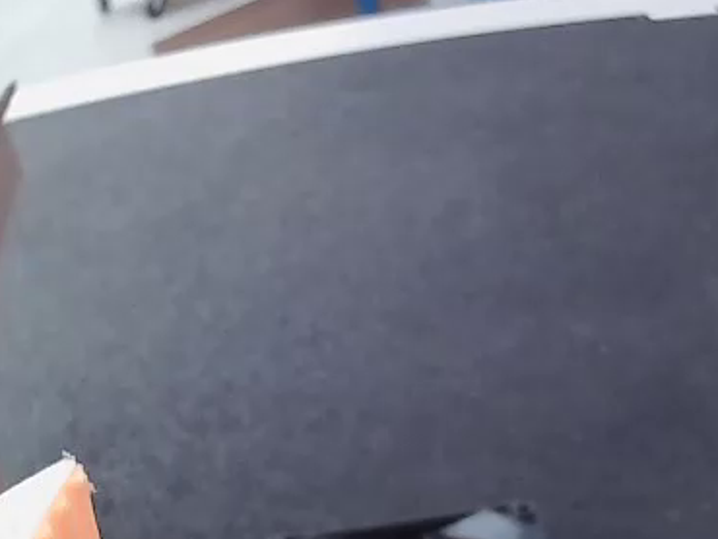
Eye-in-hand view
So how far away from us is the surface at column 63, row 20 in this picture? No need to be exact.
~480 centimeters
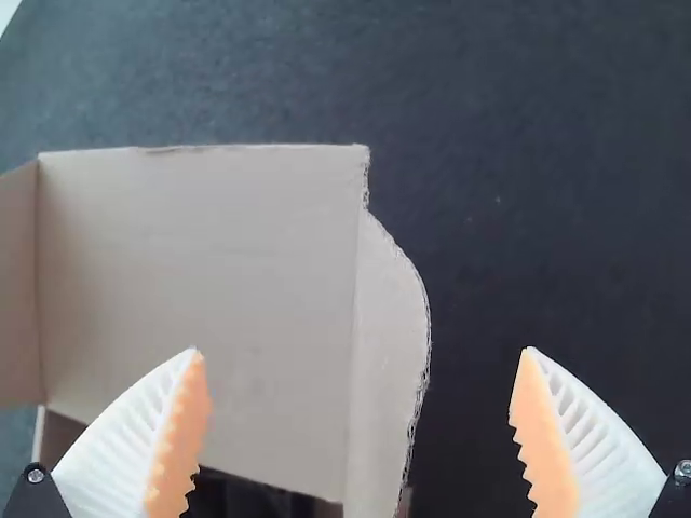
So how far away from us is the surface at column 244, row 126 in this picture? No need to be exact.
~38 centimeters
